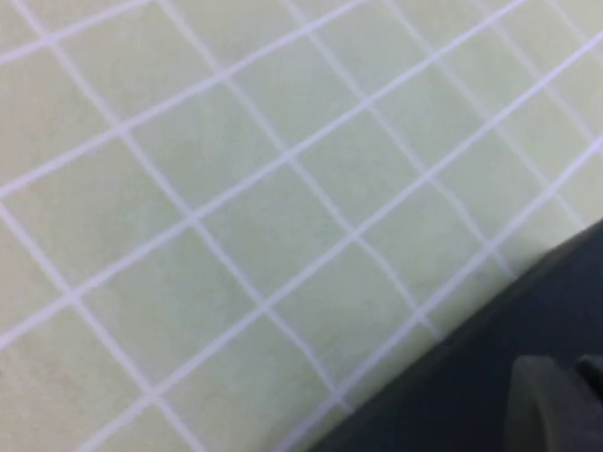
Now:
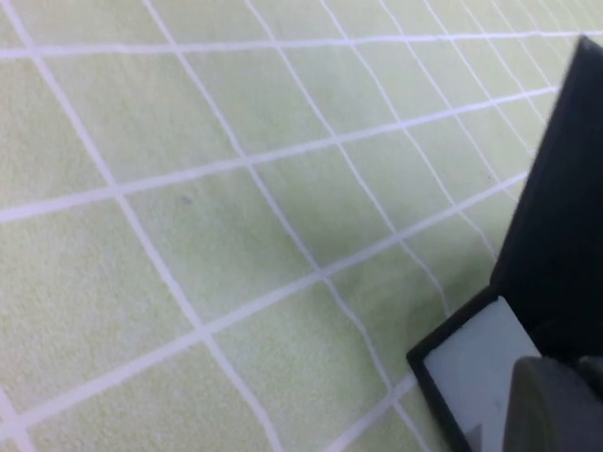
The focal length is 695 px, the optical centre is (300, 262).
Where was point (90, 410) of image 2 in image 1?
out of view
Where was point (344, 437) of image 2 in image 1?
out of view
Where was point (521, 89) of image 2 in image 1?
[475, 17]
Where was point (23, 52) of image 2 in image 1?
out of view
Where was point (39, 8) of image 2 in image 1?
out of view
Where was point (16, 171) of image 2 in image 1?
out of view
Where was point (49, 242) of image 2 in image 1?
out of view
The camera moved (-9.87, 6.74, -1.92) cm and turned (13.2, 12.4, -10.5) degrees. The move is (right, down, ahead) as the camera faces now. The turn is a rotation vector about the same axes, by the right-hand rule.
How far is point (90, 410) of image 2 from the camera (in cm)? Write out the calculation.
Same point in image 1: out of view, so can't triangulate
Depth by eye ≈ 14.4 cm
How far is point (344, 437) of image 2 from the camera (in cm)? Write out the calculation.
Same point in image 1: out of view, so can't triangulate
Depth by eye ≈ 18.4 cm
